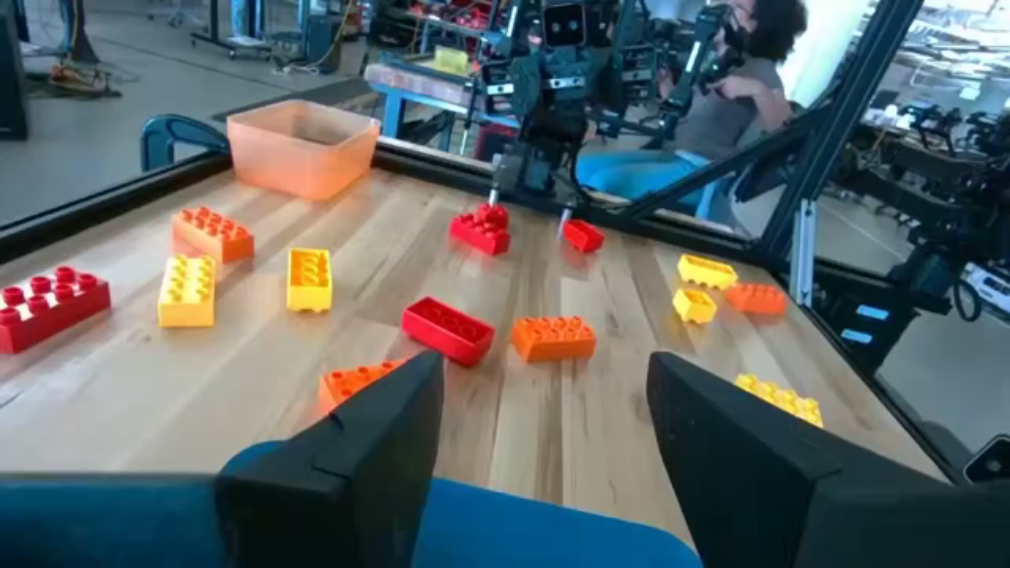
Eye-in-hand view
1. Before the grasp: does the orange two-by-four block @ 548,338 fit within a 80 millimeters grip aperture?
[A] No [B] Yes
B
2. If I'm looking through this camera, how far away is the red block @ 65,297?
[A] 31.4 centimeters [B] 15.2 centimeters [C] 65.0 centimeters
A
